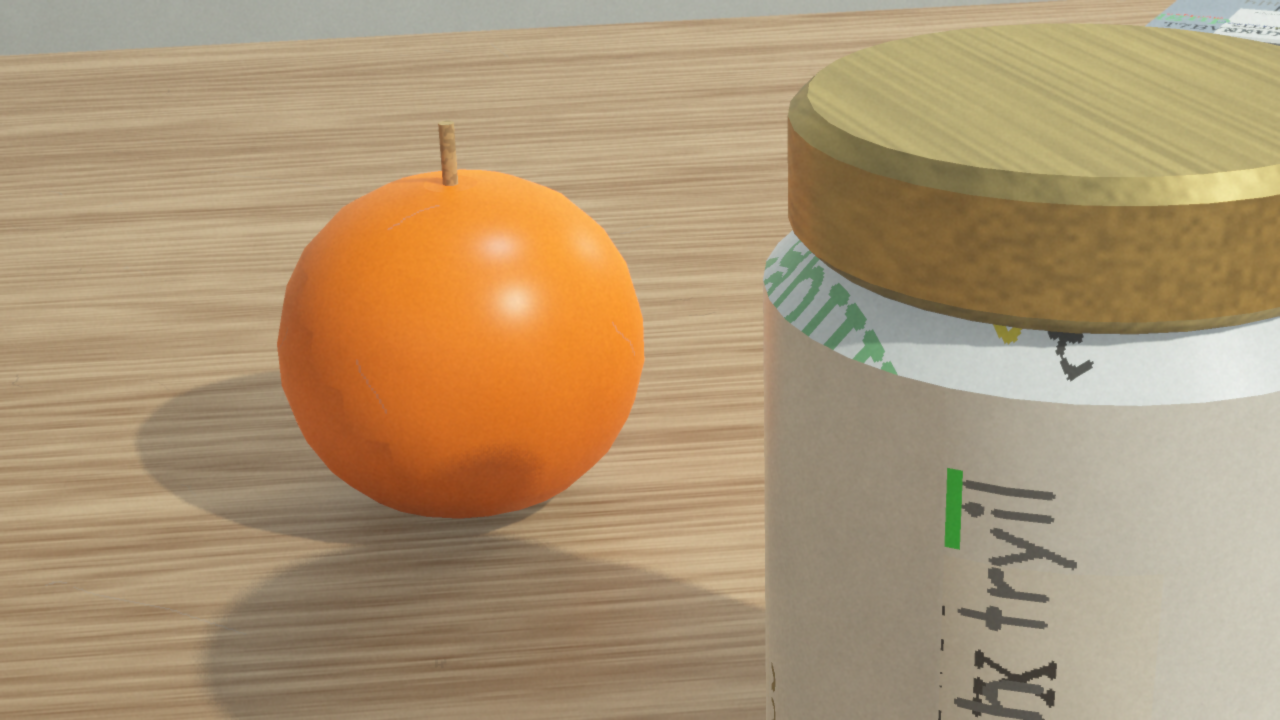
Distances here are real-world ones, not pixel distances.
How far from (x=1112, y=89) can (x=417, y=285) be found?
0.13 metres

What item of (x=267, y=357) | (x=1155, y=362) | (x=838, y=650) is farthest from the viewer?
(x=267, y=357)

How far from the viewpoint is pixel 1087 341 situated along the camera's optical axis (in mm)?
175

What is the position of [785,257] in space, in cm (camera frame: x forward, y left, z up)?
(20.3, -1.5, 1.1)

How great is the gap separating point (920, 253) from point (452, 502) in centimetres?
14.1

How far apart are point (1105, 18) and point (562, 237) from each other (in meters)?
0.38

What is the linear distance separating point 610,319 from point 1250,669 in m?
0.14

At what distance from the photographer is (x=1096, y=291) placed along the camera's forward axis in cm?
17.1

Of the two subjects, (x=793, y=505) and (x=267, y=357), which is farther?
(x=267, y=357)

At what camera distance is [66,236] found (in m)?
0.46

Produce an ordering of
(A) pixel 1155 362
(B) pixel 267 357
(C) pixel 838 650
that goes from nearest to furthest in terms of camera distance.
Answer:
(A) pixel 1155 362, (C) pixel 838 650, (B) pixel 267 357

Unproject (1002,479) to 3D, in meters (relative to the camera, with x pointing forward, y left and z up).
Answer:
(0.178, -0.034, -0.011)

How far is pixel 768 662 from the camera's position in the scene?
0.22 m

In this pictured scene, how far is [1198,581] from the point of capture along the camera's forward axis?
0.589 ft

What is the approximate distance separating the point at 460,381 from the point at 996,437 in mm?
128

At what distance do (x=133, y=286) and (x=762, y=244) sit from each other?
0.14 meters

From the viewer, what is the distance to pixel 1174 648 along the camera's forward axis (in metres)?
0.18

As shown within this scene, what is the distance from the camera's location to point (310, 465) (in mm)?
342

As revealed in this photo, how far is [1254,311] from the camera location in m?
0.17

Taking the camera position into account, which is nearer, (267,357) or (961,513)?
(961,513)

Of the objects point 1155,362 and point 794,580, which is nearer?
point 1155,362

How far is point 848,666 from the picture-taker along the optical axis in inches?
7.76

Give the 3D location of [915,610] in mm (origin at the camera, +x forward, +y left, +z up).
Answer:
(188, -27, -25)
